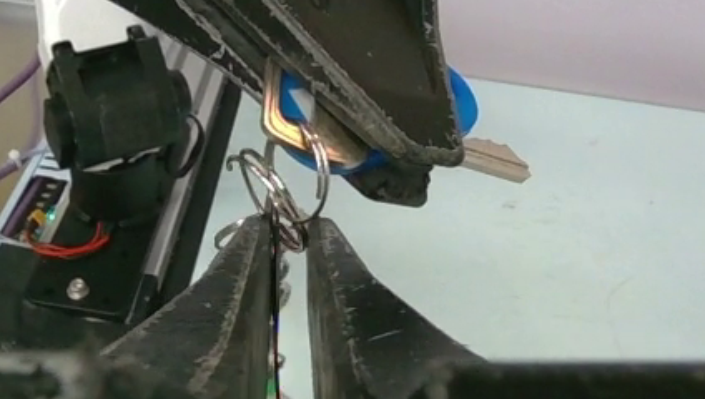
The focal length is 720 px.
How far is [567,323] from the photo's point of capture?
1.720 feet

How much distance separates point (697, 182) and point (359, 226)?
12.29 inches

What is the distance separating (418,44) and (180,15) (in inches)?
1.93

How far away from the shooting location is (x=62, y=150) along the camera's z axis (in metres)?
0.424

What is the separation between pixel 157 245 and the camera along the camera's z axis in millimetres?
508

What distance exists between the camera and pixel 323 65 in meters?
0.118

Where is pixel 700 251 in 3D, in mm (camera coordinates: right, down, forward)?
(273, 40, 592)

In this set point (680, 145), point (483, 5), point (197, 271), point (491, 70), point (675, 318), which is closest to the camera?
point (197, 271)

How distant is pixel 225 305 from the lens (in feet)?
0.311

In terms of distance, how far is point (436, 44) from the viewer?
131mm

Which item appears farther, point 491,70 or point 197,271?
point 491,70

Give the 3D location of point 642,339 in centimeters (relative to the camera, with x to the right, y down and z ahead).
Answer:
(20.1, 9.7, 52.5)

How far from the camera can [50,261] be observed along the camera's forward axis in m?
0.481

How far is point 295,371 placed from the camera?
1.529ft

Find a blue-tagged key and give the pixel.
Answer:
(466,102)

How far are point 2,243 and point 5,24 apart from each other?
29.5 centimetres

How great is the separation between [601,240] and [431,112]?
500 mm

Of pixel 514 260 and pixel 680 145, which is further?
pixel 680 145
